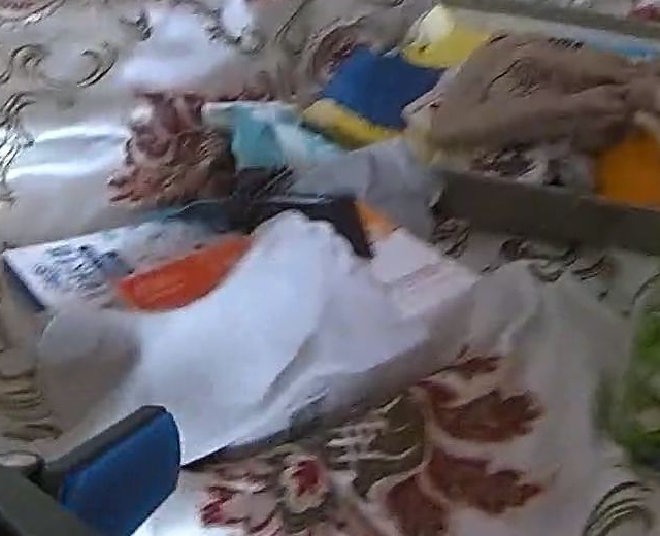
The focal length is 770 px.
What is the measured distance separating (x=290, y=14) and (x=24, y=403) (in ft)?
1.481

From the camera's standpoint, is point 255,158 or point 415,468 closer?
point 415,468

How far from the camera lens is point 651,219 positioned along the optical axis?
1.234ft

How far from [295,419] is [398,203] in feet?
0.474

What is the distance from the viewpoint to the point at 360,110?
0.474 meters

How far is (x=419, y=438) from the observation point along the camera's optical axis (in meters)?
0.278

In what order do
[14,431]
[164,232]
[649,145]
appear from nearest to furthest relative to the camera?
[14,431] < [164,232] < [649,145]

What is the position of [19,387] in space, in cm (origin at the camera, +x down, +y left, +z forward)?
(4.8, 12.5, 28.7)

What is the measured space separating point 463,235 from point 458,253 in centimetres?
1.5

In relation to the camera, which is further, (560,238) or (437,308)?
(560,238)

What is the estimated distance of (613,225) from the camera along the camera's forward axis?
15.29 inches

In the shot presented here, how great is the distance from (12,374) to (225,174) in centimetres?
18.3

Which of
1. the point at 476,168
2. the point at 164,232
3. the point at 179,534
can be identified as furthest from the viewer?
the point at 476,168

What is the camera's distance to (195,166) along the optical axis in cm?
43.2

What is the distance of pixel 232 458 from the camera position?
0.781 ft

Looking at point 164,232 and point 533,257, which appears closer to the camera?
point 164,232

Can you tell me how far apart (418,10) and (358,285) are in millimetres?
413

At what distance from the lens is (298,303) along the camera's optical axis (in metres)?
0.266

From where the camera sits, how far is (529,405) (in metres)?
0.297

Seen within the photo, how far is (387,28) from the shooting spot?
0.613 meters

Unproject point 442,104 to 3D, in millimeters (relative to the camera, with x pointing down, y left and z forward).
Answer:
(-98, -67, 448)

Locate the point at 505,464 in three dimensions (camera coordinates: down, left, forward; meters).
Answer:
(0.074, -0.064, 0.276)

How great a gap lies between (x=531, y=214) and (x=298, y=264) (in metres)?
0.180
